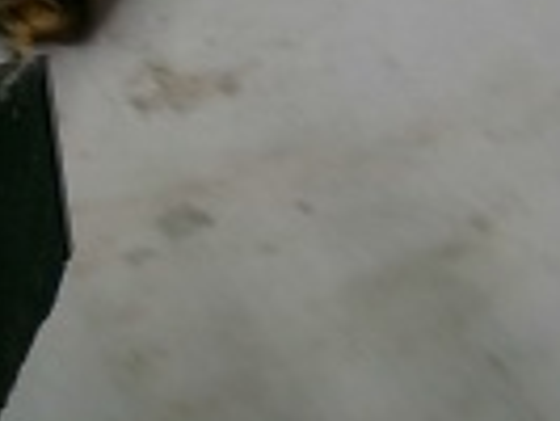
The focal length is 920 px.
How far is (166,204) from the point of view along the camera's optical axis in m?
0.162

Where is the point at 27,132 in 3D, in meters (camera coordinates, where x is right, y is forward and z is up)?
(-0.027, 0.099, 0.008)

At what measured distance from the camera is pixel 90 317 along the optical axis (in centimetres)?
15.0

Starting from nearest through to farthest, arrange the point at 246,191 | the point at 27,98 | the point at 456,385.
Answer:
1. the point at 27,98
2. the point at 456,385
3. the point at 246,191

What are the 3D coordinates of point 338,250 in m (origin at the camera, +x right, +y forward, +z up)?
(0.010, 0.155, -0.007)

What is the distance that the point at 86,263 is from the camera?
156mm

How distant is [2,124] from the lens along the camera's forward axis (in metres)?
0.092

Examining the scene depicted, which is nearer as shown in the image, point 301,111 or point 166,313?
point 166,313

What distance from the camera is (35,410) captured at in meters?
0.142

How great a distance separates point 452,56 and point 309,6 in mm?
32

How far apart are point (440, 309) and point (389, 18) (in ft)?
0.219

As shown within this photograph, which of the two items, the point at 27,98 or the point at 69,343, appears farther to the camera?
the point at 69,343

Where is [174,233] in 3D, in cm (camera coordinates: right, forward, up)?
(-1.8, 15.9, -0.4)

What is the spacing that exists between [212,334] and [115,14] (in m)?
0.077

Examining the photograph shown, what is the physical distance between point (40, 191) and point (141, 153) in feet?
0.225

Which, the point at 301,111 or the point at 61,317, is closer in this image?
the point at 61,317

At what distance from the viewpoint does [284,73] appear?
17.8cm

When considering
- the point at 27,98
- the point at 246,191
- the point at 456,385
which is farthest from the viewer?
the point at 246,191

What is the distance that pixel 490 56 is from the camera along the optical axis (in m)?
0.179

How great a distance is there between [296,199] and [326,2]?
0.166 ft

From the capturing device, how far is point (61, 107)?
0.576 ft

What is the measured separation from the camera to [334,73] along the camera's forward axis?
0.177m

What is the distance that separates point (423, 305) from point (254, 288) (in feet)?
0.091
